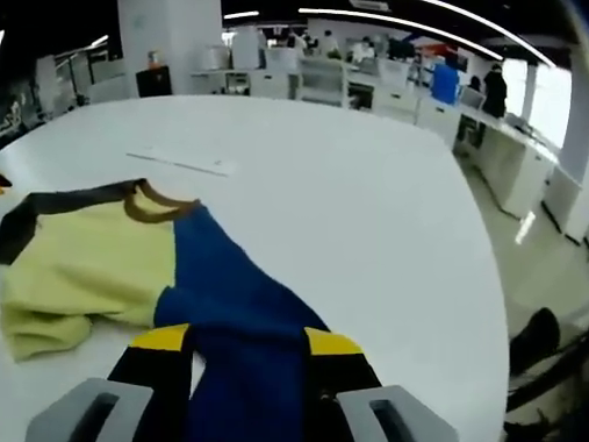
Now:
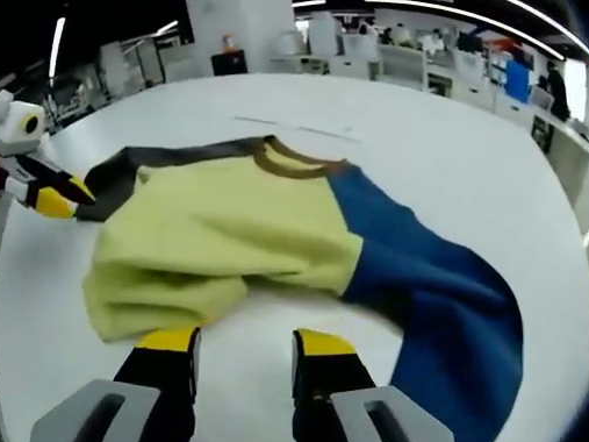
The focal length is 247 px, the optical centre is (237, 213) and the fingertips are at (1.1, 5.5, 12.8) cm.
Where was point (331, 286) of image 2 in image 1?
[146, 323]
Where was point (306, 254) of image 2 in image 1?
[125, 298]
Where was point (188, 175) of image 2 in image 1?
[72, 221]
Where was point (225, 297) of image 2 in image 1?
[77, 329]
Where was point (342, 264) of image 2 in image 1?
[147, 308]
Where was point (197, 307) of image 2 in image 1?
[60, 336]
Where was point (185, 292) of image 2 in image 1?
[53, 326]
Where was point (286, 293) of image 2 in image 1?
[119, 326]
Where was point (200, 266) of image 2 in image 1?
[58, 308]
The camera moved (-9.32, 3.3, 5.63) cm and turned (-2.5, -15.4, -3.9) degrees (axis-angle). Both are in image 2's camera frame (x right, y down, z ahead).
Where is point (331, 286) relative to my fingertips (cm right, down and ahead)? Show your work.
Match in image 1: (146, 323)
Lens distortion: too large to triangulate
Depth by eye ~ 14.5 cm
Right of the camera ~ 6.0 cm
Down from the camera ~ 4.7 cm
From the fingertips = (right, down, depth) - fingertips = (6.0, 4.7, 14.5) - (1.1, 5.5, 12.8) = (4.9, -0.8, 1.7) cm
Between the fingers? no
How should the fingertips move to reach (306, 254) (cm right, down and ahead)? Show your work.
Match in image 1: (125, 298)
Lens distortion: too large to triangulate
Depth by eye ~ 15.5 cm
Right of the camera ~ 4.5 cm
Down from the camera ~ 2.6 cm
From the fingertips = (right, down, depth) - fingertips = (4.5, 2.6, 15.5) - (1.1, 5.5, 12.8) = (3.4, -2.9, 2.7) cm
Between the fingers? no
